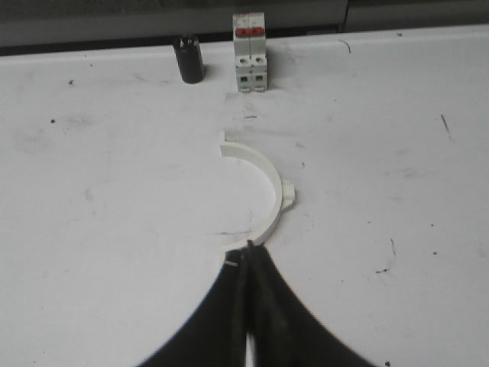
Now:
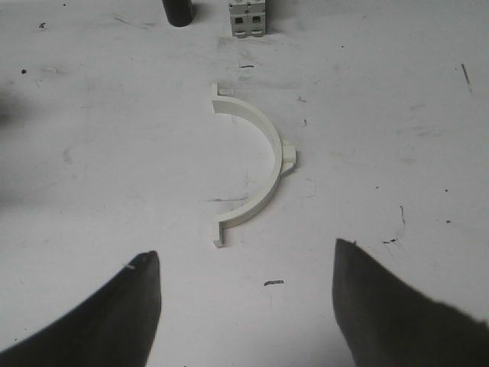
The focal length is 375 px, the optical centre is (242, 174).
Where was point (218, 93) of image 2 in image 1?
[226, 139]
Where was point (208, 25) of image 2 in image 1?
[216, 82]
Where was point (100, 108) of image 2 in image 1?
[120, 153]
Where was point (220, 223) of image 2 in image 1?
[226, 253]
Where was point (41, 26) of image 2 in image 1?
[70, 83]
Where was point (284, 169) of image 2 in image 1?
[284, 205]
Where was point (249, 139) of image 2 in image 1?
[252, 179]
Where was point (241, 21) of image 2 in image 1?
[245, 79]
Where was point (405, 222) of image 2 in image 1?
[395, 253]
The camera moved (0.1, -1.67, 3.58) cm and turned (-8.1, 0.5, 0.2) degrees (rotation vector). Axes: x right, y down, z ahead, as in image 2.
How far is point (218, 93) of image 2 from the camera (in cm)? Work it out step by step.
Match in image 1: (226, 139)
Lens distortion: small
Corrected for the turn = (226, 139) rotated by (8.1, -0.5, -0.2) degrees = (222, 84)
Parallax in y = 84 - 93 = -9 px, too small to triangulate
Depth by eye ≈ 37.2 cm
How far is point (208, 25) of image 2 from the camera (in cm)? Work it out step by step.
Match in image 1: (216, 82)
Lens distortion: small
Corrected for the turn = (216, 82) rotated by (8.1, -0.5, -0.2) degrees = (211, 23)
Parallax in x = 211 - 208 = 3 px, too small to triangulate
Depth by eye ≈ 41.0 cm
